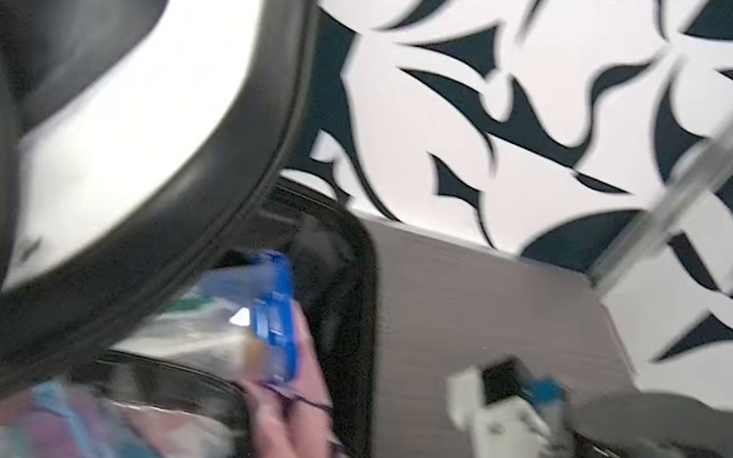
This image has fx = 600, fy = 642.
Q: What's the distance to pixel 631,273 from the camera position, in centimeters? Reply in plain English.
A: From the lens, pixel 631,273 is about 88 cm away.
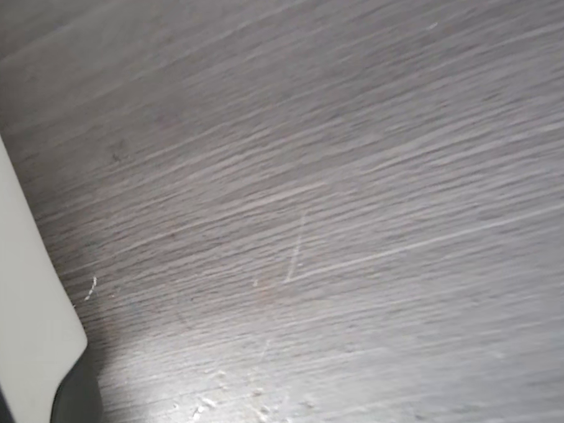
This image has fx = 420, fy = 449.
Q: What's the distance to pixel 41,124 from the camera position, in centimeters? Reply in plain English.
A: From the lens, pixel 41,124 is about 17 cm away.
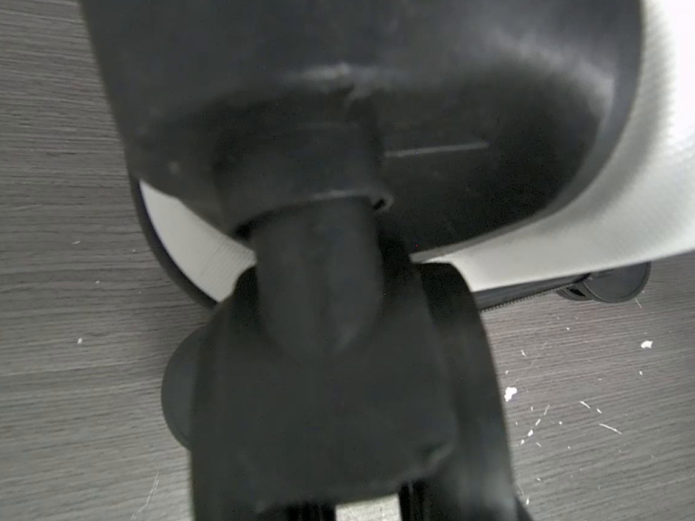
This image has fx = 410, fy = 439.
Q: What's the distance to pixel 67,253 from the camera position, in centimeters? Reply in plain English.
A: From the lens, pixel 67,253 is about 21 cm away.
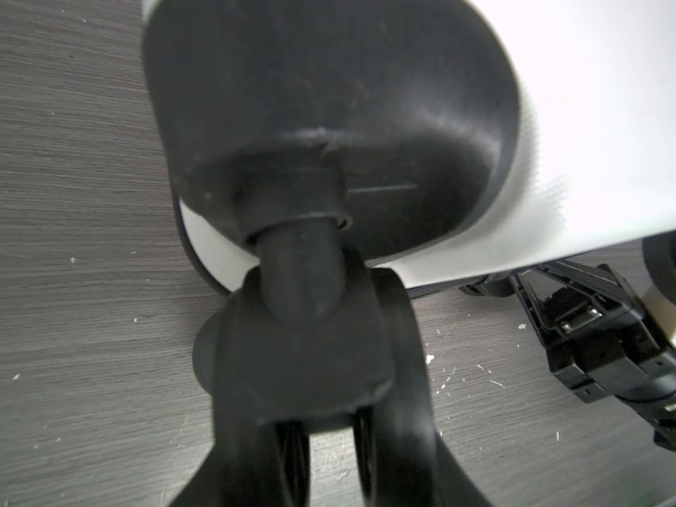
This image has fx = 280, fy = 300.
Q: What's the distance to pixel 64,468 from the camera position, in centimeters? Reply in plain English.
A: From the lens, pixel 64,468 is about 17 cm away.
